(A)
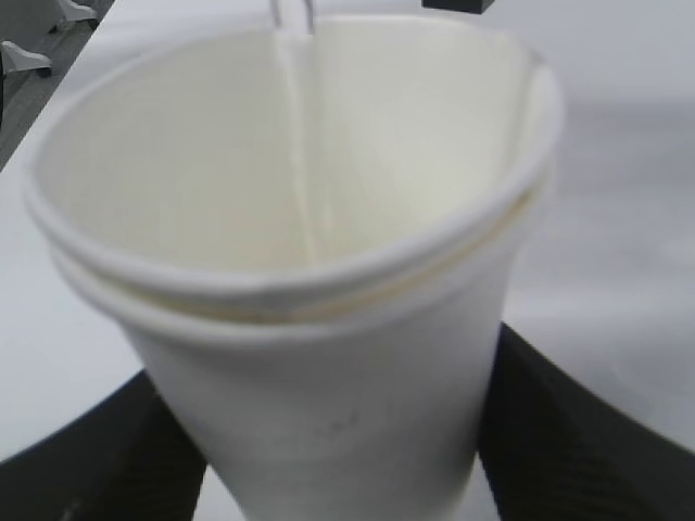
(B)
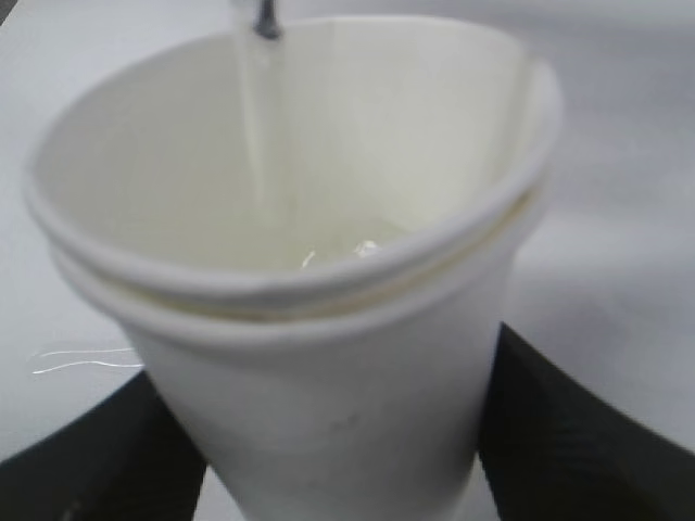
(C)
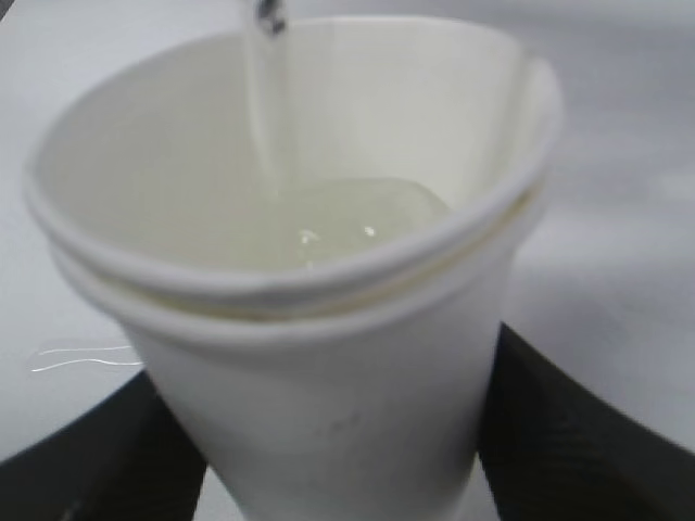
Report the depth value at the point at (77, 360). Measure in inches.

~7.4 in

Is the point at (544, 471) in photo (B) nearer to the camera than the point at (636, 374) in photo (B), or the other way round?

The point at (544, 471) in photo (B)

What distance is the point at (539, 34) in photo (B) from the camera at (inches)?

~10.5 in

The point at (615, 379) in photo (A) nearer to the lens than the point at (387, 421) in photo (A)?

No

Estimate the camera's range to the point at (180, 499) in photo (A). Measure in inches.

~3.6 in

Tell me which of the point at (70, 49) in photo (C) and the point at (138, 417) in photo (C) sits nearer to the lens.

The point at (138, 417) in photo (C)

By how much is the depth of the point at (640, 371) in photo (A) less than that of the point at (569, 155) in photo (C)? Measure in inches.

1.5 in

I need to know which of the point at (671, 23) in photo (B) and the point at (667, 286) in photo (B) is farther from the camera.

The point at (671, 23) in photo (B)

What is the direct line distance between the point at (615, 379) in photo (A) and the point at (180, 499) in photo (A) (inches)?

~5.7 in

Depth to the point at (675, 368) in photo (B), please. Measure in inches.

~6.3 in

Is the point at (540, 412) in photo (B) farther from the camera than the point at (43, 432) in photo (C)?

No

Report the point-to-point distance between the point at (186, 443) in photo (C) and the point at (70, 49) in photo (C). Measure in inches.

~11.6 in

